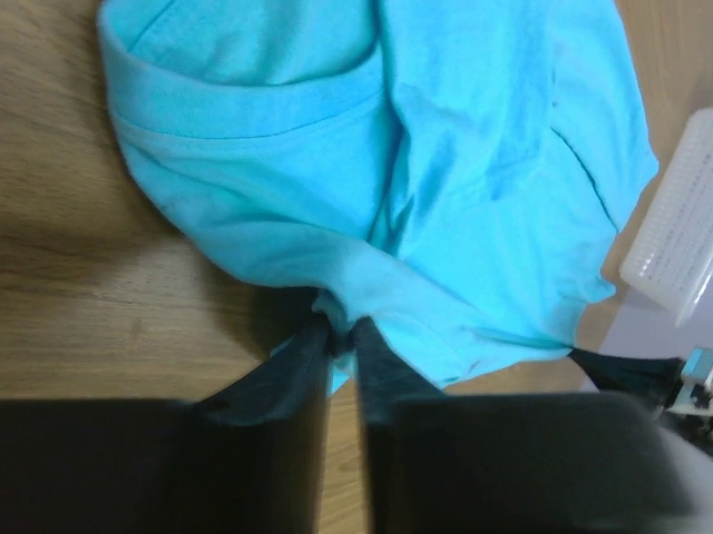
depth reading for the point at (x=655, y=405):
49.5 centimetres
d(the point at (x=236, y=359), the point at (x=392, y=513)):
17.6 centimetres
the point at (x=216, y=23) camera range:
13.6 centimetres
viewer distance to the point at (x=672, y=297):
62.8 centimetres
